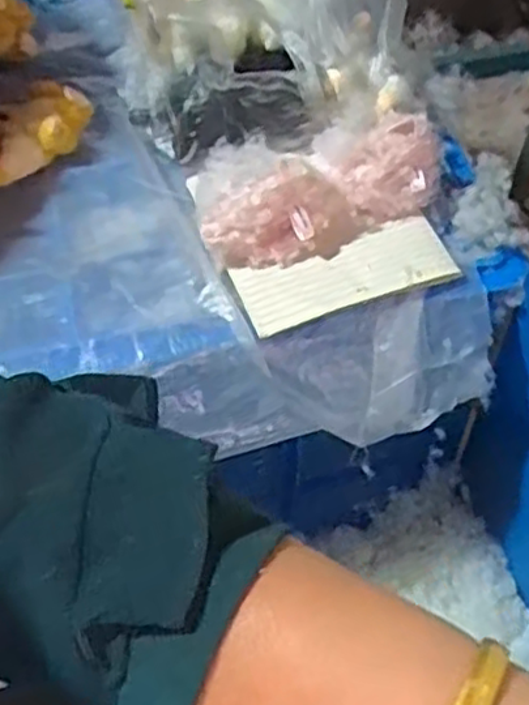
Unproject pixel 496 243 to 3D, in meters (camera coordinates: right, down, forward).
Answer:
(0.194, -0.091, 0.678)

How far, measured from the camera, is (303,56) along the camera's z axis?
2.357 feet

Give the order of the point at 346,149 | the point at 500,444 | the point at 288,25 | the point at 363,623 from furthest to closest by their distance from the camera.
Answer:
the point at 500,444
the point at 288,25
the point at 346,149
the point at 363,623

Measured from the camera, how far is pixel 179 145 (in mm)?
744

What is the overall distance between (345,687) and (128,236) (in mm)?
532

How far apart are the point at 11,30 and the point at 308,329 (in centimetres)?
42.0

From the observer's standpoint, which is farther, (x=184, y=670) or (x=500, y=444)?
(x=500, y=444)

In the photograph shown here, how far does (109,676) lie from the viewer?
23.9 cm

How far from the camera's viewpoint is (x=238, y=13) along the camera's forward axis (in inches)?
28.16

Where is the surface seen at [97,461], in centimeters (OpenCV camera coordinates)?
(-5.0, 3.3, 25.1)

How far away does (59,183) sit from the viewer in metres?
0.744

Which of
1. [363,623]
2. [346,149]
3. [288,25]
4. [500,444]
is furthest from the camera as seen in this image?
[500,444]

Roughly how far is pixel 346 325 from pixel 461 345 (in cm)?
9.9

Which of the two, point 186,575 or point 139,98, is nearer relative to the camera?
point 186,575

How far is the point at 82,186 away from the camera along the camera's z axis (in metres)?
0.739

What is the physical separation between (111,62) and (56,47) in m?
0.077

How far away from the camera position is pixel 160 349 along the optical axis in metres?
0.607

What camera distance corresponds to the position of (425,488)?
88.7 centimetres

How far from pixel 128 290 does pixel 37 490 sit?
16.33 inches

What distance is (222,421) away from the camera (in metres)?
0.641

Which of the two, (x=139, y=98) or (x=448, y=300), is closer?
(x=448, y=300)

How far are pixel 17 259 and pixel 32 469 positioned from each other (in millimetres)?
468

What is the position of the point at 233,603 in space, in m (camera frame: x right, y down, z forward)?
(-0.009, 0.071, 0.232)
